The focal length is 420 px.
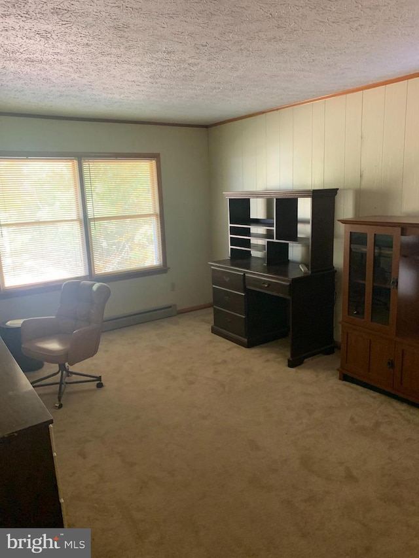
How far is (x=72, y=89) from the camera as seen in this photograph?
132 inches

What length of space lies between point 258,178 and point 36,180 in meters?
2.46

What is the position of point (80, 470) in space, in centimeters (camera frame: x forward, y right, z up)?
(252, -78, -116)

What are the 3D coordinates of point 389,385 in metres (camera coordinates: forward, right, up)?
(3.19, 1.38, -0.82)

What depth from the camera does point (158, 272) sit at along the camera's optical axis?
17.7 ft

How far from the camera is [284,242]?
4.16 m

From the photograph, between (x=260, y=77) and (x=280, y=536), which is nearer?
(x=280, y=536)

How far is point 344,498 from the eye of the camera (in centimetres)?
221

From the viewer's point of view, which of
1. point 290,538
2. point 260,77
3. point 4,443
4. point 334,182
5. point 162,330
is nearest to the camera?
point 4,443

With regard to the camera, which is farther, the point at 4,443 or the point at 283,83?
the point at 283,83

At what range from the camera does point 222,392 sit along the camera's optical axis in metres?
3.40

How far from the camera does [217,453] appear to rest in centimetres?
263

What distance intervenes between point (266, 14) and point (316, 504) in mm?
2463

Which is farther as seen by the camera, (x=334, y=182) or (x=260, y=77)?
(x=334, y=182)

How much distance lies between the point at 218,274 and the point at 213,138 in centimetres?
200

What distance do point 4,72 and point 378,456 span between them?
3.47m

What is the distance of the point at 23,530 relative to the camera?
1.65m

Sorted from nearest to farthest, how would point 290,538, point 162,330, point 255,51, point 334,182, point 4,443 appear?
point 4,443
point 290,538
point 255,51
point 334,182
point 162,330

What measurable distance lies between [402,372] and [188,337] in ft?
7.59

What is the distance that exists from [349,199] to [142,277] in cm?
266

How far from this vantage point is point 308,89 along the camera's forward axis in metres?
3.62

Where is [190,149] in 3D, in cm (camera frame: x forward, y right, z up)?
(543, -24, 169)

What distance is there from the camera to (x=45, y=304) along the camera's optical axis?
4617 mm
